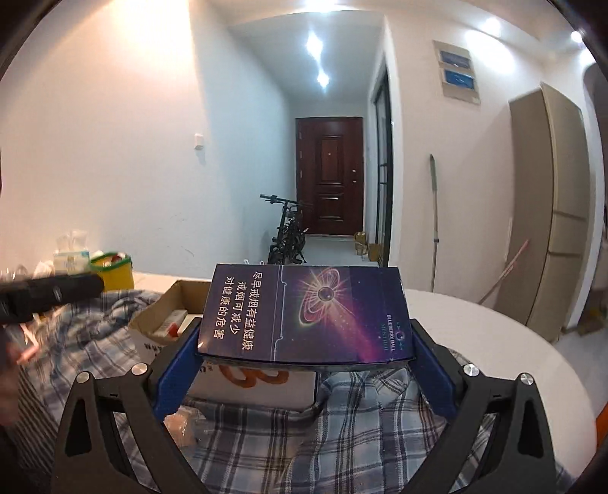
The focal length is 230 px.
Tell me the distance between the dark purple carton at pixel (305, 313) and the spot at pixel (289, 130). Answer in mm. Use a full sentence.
In the real scene, the dark purple carton at pixel (305, 313) and the spot at pixel (289, 130) are separated by 3941mm, point to point.
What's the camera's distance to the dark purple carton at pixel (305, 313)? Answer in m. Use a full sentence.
In camera coordinates, the dark purple carton at pixel (305, 313) has a depth of 0.100m.
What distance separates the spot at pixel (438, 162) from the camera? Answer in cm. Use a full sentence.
Seen from the camera, the spot at pixel (438, 162) lies at a depth of 124.7cm.
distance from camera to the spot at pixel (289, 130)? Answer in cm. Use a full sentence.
The spot at pixel (289, 130) sits 346.1cm from the camera.
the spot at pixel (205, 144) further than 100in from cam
No
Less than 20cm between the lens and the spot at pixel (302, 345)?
Yes
